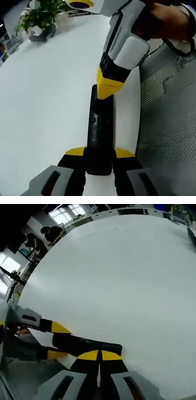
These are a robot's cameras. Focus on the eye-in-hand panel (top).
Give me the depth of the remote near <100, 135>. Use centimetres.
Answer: About 12.1 cm from the camera.
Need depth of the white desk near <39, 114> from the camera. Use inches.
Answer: 5.9 in, roughly.
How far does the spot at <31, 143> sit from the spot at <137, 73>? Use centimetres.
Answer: My estimate is 28.7 cm.
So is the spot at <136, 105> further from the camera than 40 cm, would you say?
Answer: nope
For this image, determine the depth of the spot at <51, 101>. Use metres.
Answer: Close to 0.162 m.
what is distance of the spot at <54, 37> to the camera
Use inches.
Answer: Approximately 13.8 in.
